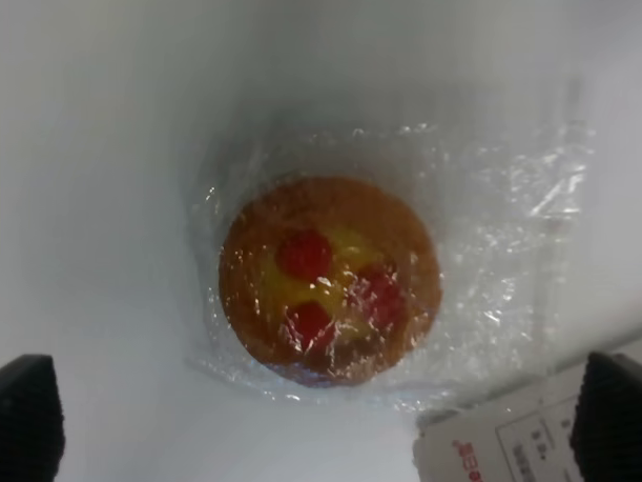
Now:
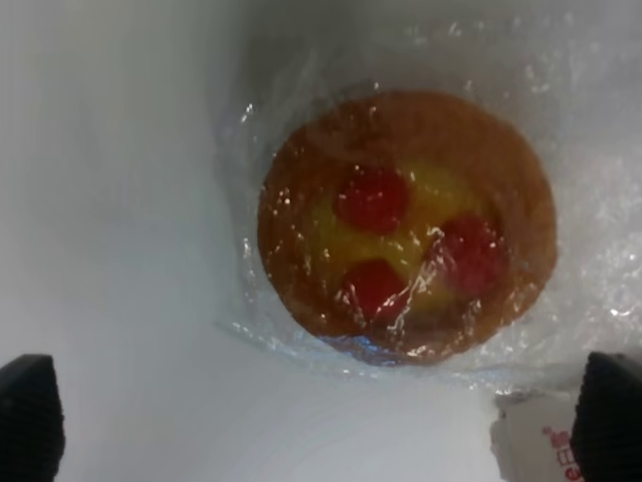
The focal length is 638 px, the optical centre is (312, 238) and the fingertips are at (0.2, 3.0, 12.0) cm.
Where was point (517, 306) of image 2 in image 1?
[414, 334]
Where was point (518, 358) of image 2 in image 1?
[421, 378]
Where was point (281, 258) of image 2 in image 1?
[237, 302]
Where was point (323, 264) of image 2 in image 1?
[269, 306]
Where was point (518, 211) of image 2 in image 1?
[407, 260]
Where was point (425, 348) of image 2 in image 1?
[349, 370]
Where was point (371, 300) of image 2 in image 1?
[306, 333]
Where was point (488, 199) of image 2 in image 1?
[386, 253]
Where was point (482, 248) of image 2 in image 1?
[384, 289]
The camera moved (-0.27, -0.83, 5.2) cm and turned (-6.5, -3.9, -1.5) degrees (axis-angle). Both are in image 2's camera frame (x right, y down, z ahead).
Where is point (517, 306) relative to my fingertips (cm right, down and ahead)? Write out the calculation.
Same point in image 1: (414, 334)
Lens distortion: small
Corrected for the turn = (414, 334) rotated by (6.5, 3.9, 1.5) degrees = (456, 265)
Parallax in x = 456 - 517 = -61 px
Pixels from centre = 456 - 312 = 144 px
Depth = (focal length * move right - pixels from centre * move ahead) / parallax = (638 * (-0.27) - 144 * 5.2) / (-61) = (-172.26 - 748.8) / (-61) = -921.06 / (-61) = 15.1 cm
Right of the camera = (x - centre x) * depth / focal length = (517 - 312) * 15.1 / 638 = 4.9 cm
Down from the camera = (y - centre y) * depth / focal length = (306 - 238) * 15.1 / 638 = 1.6 cm
Offset = (right, down, depth) - fingertips = (4.9, 1.6, 15.1) - (0.2, 3.0, 12.0) = (4.7, -1.4, 3.1) cm
Is that point where the fingertips would close? no
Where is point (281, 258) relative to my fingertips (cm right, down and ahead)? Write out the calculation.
Same point in image 1: (237, 302)
Lens distortion: small
Corrected for the turn = (237, 302) rotated by (6.5, 3.9, 1.5) degrees = (280, 228)
Parallax in y = 228 - 258 = -30 px
Pixels from centre = 228 - 238 = -10 px
Depth = (focal length * move down - pixels from centre * move ahead) / parallax = (638 * (-0.83) - (-10) * 5.2) / (-30) = (-529.54 - (-52)) / (-30) = -477.54 / (-30) = 15.9 cm
Right of the camera = (x - centre x) * depth / focal length = (281 - 312) * 15.9 / 638 = -0.8 cm
Down from the camera = (y - centre y) * depth / focal length = (258 - 238) * 15.9 / 638 = 0.5 cm
Offset = (right, down, depth) - fingertips = (-0.8, 0.5, 15.9) - (0.2, 3.0, 12.0) = (-1.0, -2.5, 3.9) cm
Is that point where the fingertips would close? no
